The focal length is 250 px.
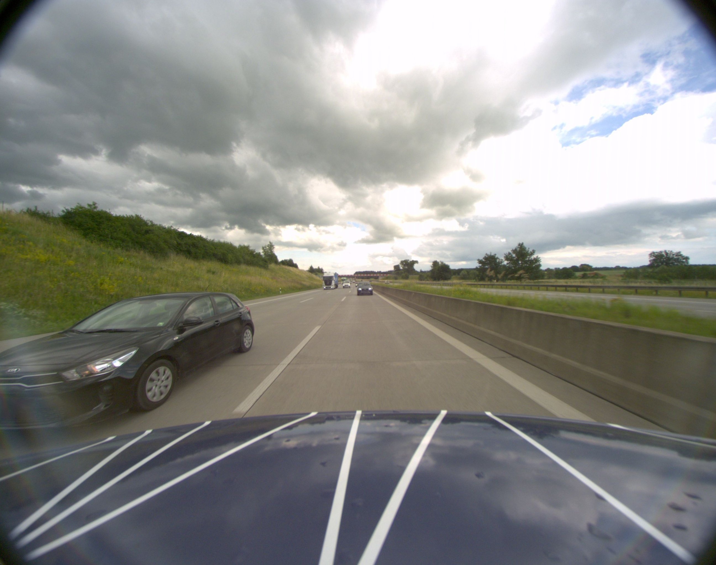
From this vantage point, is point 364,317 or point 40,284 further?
point 40,284

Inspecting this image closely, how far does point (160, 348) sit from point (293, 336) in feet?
15.2

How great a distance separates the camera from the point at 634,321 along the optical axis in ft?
14.6

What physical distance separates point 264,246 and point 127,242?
51233 mm

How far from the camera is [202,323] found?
4.79 m

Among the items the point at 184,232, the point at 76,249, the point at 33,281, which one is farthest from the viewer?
the point at 184,232

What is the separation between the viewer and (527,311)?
538cm

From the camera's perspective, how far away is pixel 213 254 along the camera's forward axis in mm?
47066

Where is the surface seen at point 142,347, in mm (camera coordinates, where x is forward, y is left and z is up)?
(3358, 2903, -833)

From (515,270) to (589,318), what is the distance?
184ft

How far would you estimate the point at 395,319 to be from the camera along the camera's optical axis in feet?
35.4

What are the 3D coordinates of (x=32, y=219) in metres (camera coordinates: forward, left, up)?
(22.88, 29.77, 5.98)

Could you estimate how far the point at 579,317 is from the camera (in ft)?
16.9

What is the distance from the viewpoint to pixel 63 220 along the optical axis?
84.5ft

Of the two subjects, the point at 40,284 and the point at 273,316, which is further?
the point at 40,284

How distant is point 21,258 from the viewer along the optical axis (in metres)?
16.3

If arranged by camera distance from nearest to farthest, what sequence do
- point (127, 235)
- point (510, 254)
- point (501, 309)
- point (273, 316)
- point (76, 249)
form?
point (501, 309) < point (273, 316) < point (76, 249) < point (127, 235) < point (510, 254)

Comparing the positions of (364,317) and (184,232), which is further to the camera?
(184,232)

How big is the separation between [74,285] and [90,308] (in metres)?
3.15

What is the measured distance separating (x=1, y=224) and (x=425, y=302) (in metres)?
33.1

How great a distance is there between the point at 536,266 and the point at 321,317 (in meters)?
54.4

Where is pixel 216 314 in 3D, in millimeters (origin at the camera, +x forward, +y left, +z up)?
(4908, 2782, -566)

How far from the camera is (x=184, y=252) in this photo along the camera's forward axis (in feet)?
126
